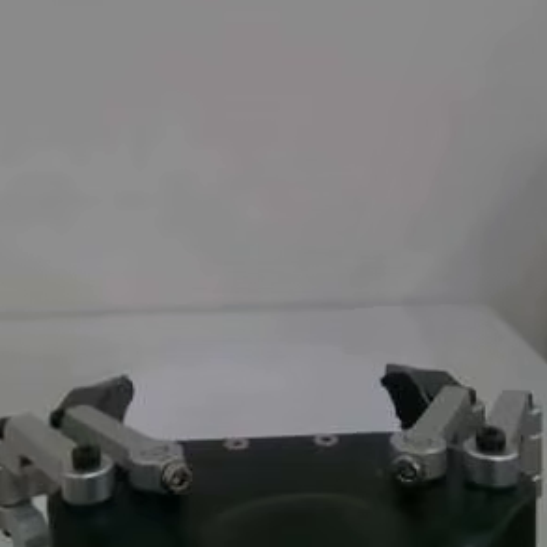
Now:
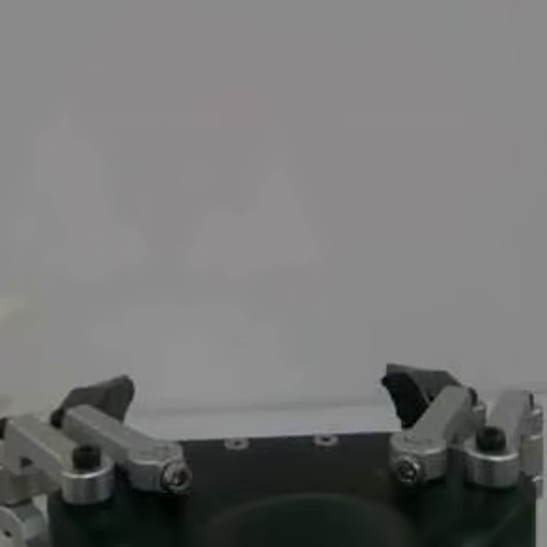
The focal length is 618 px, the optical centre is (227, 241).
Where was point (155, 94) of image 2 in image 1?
[77, 26]
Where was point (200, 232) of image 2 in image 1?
[115, 155]
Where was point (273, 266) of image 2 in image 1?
[179, 188]
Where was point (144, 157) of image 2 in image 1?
[65, 84]
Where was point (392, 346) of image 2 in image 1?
[280, 261]
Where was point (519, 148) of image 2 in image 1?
[394, 95]
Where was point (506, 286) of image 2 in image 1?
[377, 214]
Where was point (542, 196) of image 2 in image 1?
[410, 138]
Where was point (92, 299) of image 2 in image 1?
[16, 211]
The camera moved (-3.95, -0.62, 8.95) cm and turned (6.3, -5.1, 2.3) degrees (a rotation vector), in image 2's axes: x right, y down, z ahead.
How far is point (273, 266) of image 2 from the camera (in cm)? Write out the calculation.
Same point in image 1: (179, 188)
Lens distortion: small
Without the rotation = (179, 188) rotated by (-6.3, 5.1, -2.3) degrees = (233, 257)
Shift in x = 233 - 273 = -40 px
Pixels from centre = 233 - 227 = 6 px
Depth = (focal length × move right - pixels from centre × move ahead) / shift = (618 × (-3.95) - 6 × 8.95) / (-40) = (-2441.1 - 53.7) / (-40) = -2494.8 / (-40) = 62.4 cm
